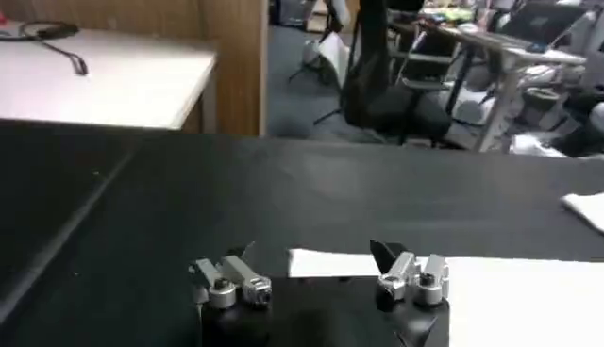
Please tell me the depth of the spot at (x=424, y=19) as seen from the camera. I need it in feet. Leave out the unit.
6.4

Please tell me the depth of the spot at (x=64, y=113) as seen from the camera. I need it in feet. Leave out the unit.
1.6

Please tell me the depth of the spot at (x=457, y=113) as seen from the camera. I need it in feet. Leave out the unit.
8.5

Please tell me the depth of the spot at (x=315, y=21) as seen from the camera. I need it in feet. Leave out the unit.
18.1

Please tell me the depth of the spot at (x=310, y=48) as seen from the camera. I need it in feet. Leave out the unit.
12.5

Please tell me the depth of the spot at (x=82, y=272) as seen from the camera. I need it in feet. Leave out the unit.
0.8

